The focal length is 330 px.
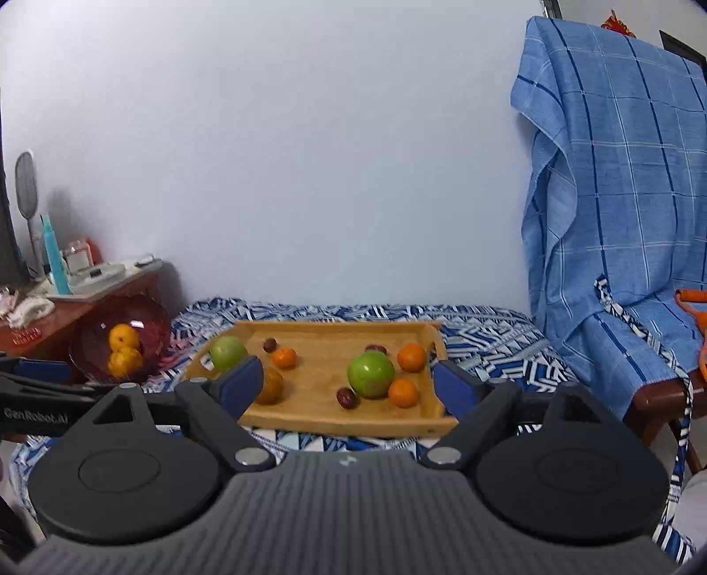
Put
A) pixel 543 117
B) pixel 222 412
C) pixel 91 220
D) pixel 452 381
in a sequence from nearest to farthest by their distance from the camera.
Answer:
pixel 222 412 < pixel 452 381 < pixel 543 117 < pixel 91 220

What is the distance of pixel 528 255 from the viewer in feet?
2.223

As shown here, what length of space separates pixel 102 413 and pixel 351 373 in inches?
13.44

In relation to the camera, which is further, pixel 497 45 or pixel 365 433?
pixel 497 45

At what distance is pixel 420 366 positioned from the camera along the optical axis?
0.436 meters

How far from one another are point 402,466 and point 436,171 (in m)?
0.700

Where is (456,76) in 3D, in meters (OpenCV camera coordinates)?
(0.231, -0.451, 0.592)

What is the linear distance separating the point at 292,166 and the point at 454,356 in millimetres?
529

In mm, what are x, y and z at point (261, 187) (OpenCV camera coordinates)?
(-209, -226, 737)

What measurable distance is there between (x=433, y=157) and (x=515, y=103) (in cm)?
22.2

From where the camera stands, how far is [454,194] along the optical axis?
2.239 ft

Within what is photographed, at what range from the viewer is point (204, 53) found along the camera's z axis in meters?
0.634

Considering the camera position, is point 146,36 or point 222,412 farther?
point 146,36

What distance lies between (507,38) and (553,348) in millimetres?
676

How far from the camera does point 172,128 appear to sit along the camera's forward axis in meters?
0.711

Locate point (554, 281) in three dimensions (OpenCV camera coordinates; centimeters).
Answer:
(42.1, -0.2, 58.8)

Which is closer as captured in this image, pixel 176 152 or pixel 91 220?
pixel 176 152

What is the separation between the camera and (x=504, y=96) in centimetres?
58.8

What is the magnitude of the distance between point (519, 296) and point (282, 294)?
0.594m

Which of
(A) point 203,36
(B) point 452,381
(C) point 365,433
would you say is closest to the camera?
(B) point 452,381

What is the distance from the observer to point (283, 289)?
0.814 metres

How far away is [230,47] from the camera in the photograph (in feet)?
2.049

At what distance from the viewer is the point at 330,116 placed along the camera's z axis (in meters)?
0.664
